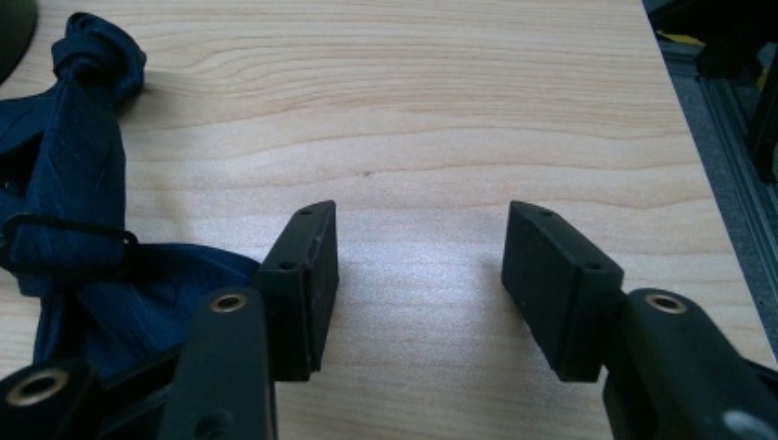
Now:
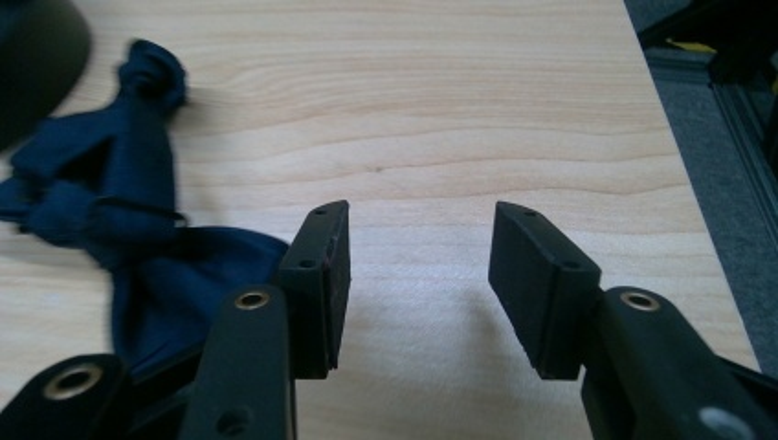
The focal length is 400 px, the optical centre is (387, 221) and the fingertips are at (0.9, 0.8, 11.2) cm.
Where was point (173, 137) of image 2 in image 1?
[128, 130]
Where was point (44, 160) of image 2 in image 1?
out of view
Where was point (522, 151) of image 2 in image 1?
[528, 155]
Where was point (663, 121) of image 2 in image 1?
[682, 125]
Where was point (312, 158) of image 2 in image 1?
[291, 158]
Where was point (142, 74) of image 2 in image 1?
[84, 55]
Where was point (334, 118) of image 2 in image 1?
[317, 112]
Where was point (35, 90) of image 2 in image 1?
out of view
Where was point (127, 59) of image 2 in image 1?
[65, 37]
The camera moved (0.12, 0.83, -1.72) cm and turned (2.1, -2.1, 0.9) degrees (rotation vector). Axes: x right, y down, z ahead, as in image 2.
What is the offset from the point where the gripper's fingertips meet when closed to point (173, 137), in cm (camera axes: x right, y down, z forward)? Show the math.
Same point in image 1: (128, 130)
Lens distortion: small
Without the rotation = (128, 130) rotated by (-2.1, 2.1, -0.9) degrees = (149, 151)
Shift in x = 149 - 173 = -24 px
Pixels from centre = 149 - 387 = -238 px
Depth = (focal length × move right - pixels from centre × move ahead) / shift = (400 × 0.12 - (-238) × (-1.72)) / (-24) = (48 - 409.36) / (-24) = -361.36 / (-24) = 15.1 cm
Right of the camera = (x - centre x) × depth / focal length = (173 - 387) × 15.1 / 400 = -8.1 cm
Down from the camera = (y - centre y) × depth / focal length = (137 - 221) × 15.1 / 400 = -3.2 cm
From the fingertips = (right, down, depth) - fingertips = (-8.1, -3.2, 15.1) - (0.9, 0.8, 11.2) = (-9.0, -4.0, 3.9) cm
Is that point where the fingertips would close? no
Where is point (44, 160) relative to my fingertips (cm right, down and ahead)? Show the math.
Same point in image 1: out of view, so can't triangulate
Depth ≈ 12.0 cm
Right of the camera = (x - centre x) × depth / focal length = (44 - 387) × 12.0 / 400 = -10.3 cm
Down from the camera = (y - centre y) × depth / focal length = (160 - 221) × 12.0 / 400 = -1.8 cm
From the fingertips = (right, down, depth) - fingertips = (-10.3, -1.8, 12.0) - (0.9, 0.8, 11.2) = (-11.2, -2.6, 0.8) cm
Is that point where the fingertips would close? no
